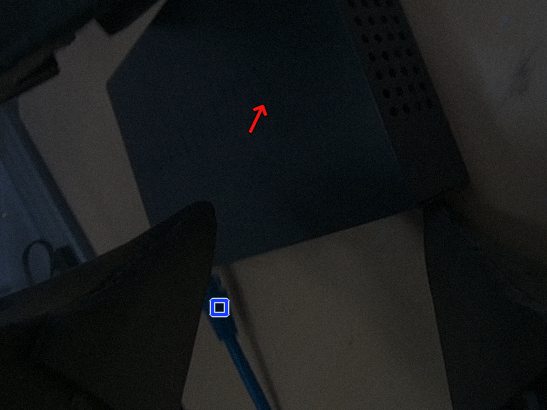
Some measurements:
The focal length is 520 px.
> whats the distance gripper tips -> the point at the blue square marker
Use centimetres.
11.7 cm
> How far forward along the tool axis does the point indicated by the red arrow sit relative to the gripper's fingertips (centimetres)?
2.8 cm
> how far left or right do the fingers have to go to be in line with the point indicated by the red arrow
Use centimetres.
left by 1.7 cm
